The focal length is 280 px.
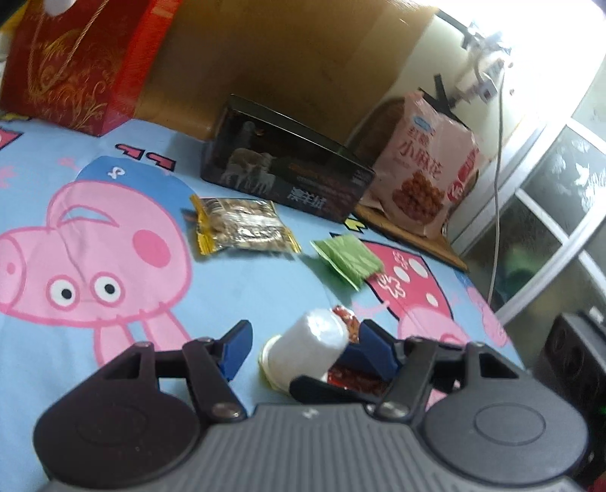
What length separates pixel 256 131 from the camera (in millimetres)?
264

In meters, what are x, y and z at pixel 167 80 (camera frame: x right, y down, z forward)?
(-0.211, -0.267, 0.316)

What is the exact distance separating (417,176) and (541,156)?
44.7cm

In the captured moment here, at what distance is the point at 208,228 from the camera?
8.22 inches

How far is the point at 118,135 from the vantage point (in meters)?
0.256

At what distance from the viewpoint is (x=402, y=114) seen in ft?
1.483

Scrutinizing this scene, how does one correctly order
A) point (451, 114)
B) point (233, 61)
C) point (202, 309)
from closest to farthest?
point (202, 309)
point (233, 61)
point (451, 114)

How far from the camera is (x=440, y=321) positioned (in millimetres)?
325

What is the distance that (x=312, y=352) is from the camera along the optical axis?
0.134 m

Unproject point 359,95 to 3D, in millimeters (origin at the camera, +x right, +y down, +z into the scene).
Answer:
(83, -275, 411)

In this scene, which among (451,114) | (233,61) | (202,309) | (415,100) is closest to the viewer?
(202,309)

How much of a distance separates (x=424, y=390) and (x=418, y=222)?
489 millimetres

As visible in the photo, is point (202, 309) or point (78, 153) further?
point (78, 153)

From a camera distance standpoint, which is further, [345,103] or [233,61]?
[345,103]

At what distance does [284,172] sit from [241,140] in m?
0.062

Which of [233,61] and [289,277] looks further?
[233,61]

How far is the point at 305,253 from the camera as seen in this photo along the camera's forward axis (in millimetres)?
280

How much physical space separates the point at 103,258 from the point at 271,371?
130 millimetres

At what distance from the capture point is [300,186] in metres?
0.325

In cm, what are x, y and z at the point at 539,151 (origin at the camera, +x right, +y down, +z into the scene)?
(61.3, -28.8, 52.2)

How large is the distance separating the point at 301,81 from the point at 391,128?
0.624ft

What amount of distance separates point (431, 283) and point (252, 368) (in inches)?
12.96

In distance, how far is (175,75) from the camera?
315 millimetres
